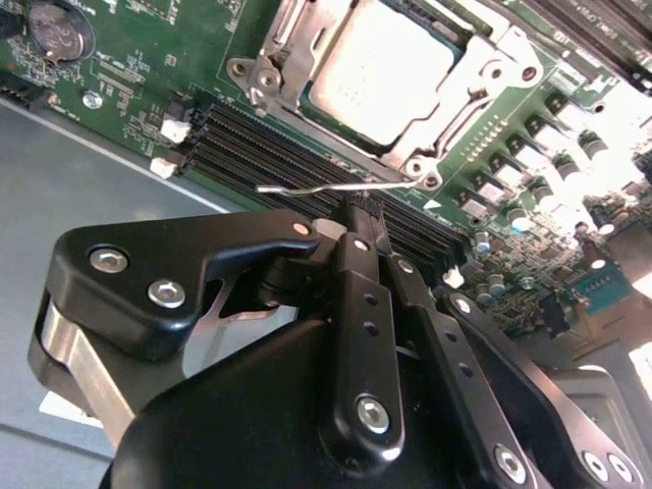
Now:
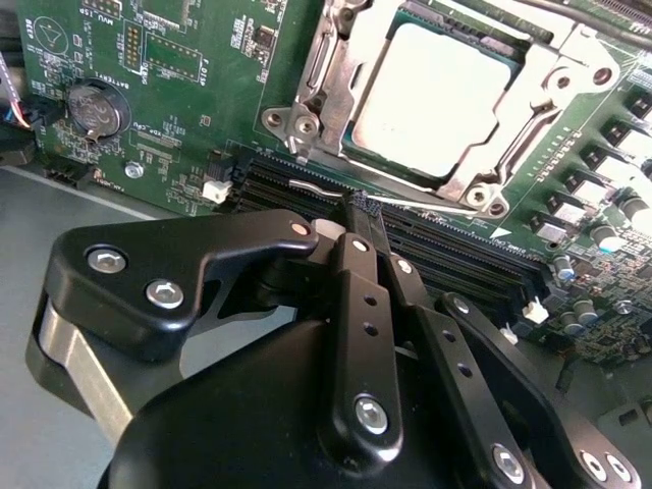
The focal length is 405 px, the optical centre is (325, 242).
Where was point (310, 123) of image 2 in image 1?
[271, 77]
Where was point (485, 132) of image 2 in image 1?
[427, 110]
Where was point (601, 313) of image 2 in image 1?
[509, 287]
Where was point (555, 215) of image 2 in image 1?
[479, 193]
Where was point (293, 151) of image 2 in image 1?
[254, 102]
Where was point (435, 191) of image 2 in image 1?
[379, 158]
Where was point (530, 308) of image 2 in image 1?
[449, 274]
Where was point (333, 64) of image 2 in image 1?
[299, 24]
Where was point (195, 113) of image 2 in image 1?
[161, 51]
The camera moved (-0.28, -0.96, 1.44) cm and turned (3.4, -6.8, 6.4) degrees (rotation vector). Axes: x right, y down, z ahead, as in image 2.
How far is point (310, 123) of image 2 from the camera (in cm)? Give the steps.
Match in image 1: (271, 77)
Lens distortion: small
Without the rotation = (271, 77) rotated by (-3.4, 6.8, -6.4) degrees = (304, 110)
Parallax in y = 110 - 123 = -13 px
Pixels from centre = 110 - 242 = -132 px
Depth = (focal length * move down - pixels from centre * move ahead) / parallax = (405 * (-0.96) - (-132) * 1.44) / (-13) = (-388.8 - (-190.08)) / (-13) = -198.72 / (-13) = 15.3 cm
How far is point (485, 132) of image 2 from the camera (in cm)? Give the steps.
Match in image 1: (427, 110)
Lens distortion: small
Without the rotation = (427, 110) rotated by (-3.4, 6.8, -6.4) degrees = (463, 119)
Parallax in x = 463 - 485 = -22 px
Pixels from centre = 463 - 325 = 138 px
Depth = (focal length * move right - pixels from centre * move ahead) / parallax = (405 * (-0.28) - 138 * 1.44) / (-22) = (-113.4 - 198.72) / (-22) = -312.12 / (-22) = 14.2 cm
